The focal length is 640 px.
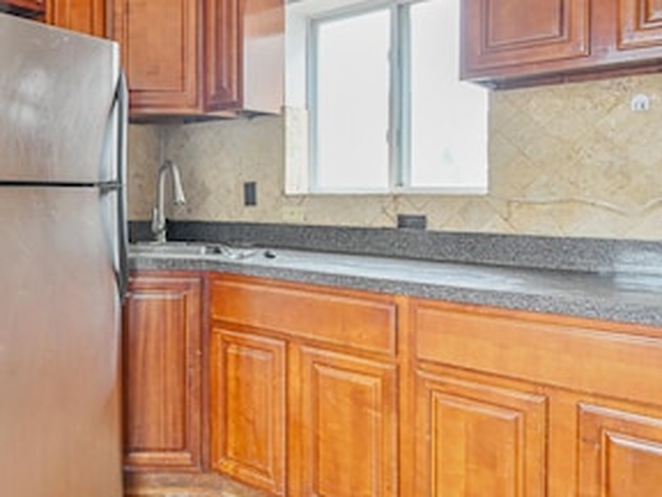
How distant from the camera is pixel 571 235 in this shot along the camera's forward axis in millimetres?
2281

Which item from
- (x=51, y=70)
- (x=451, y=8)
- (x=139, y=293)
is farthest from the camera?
(x=451, y=8)

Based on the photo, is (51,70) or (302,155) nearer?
(51,70)

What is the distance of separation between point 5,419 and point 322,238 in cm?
147

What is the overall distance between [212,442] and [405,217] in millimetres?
1122

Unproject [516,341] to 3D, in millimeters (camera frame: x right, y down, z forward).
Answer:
(438, 226, 1784)

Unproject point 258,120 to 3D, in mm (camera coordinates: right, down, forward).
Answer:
(-349, -598, 2935)

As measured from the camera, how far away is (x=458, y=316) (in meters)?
1.85

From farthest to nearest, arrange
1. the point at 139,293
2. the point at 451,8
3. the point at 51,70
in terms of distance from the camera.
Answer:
the point at 451,8
the point at 139,293
the point at 51,70

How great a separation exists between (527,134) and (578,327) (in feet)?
2.83

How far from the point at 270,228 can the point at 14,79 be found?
146 cm

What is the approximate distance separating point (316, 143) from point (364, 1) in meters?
0.66

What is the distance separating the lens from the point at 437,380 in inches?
74.6

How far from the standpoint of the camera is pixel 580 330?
171cm

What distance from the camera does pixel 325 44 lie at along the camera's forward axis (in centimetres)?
301

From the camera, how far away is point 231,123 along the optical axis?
118 inches

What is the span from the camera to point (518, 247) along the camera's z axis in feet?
7.75

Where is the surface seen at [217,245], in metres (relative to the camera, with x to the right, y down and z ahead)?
(-0.54, -0.02, 2.94)

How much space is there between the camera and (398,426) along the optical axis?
197cm

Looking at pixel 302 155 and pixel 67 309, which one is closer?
pixel 67 309

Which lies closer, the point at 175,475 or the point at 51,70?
the point at 51,70

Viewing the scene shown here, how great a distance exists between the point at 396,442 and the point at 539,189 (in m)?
0.97

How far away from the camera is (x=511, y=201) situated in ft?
7.83
